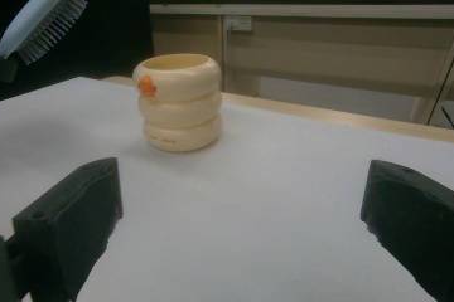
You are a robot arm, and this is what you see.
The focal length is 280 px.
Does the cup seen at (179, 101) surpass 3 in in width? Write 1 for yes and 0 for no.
1
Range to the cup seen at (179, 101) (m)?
Its depth is about 0.301 m.
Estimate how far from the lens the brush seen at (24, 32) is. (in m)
The brush seen at (24, 32) sits about 0.292 m away.
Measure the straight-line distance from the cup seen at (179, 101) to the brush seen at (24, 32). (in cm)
18.2 cm
